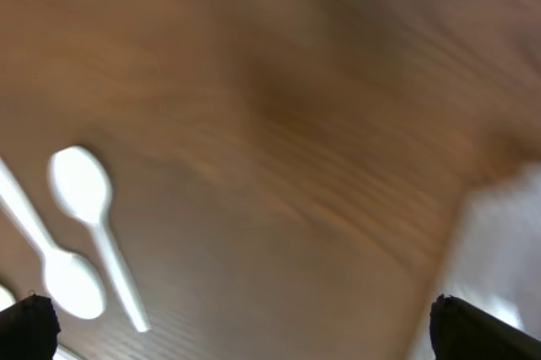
[request] Check the distance from my fingertips to the white plastic spoon at 77,171. Give it in inches. Round it.
[reply] 11
